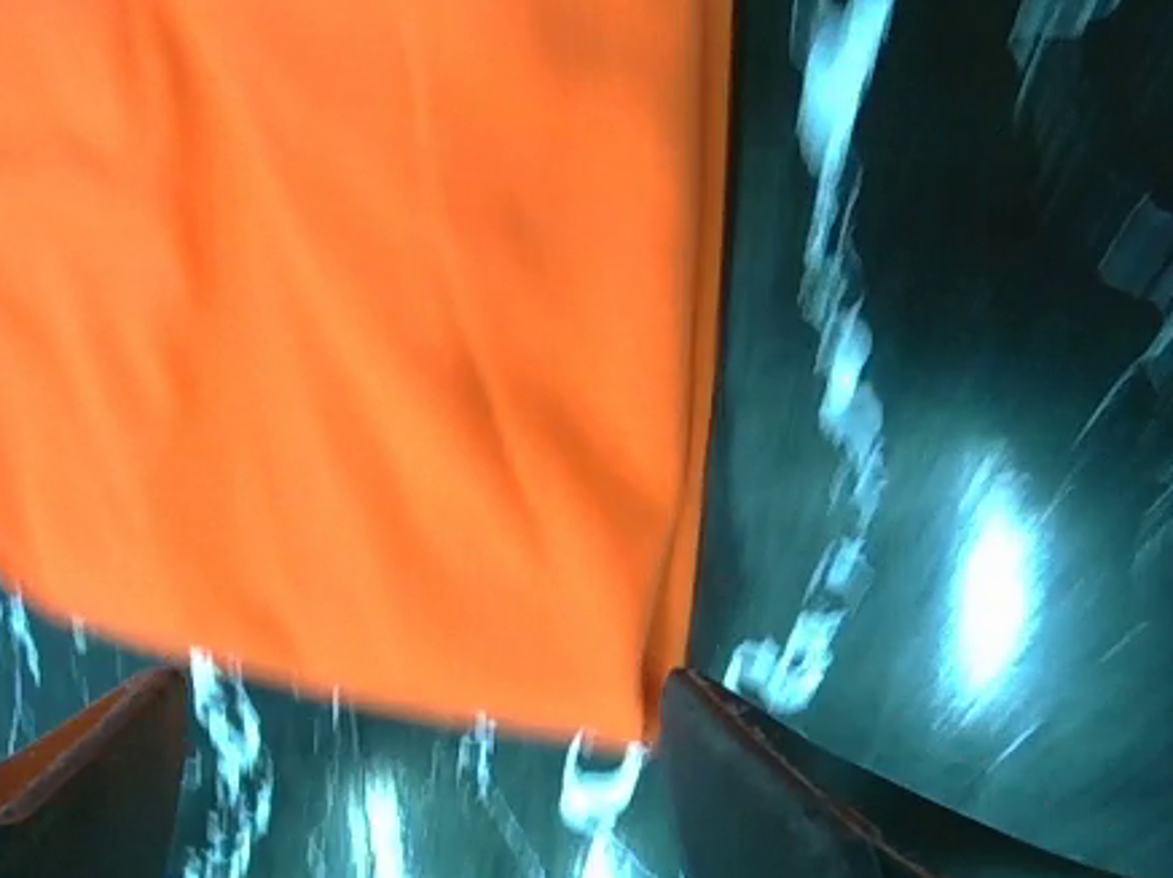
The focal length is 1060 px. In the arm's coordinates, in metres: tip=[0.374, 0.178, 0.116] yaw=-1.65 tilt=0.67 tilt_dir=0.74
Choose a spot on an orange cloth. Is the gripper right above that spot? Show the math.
Orange cloth: at (304, 213)
Where the gripper would land: (639, 492)
Offset right in the picture ≈ -0.079 m
Offset up in the picture ≈ 0.052 m
Picture right, in the arm's axes = (cos(yaw), sin(yaw)) = (cos(-1.65), sin(-1.65)) = (-0.079, -0.997)
Picture up, in the arm's axes = (-sin(yaw), cos(yaw)) = (0.997, -0.079)
Move = offset right × picture right + offset up × picture up = -0.079 × (-0.079, -0.997) + 0.052 × (0.997, -0.079) = (0.058, 0.075) m
New position = tip + move = (0.374, 0.178) + (0.058, 0.075) = (0.432, 0.253) m
Distance to move = √(0.058² + 0.075²) = 0.095 m
Lined up (within 0.02 m)? 0.095 ≥ 0.02, so no
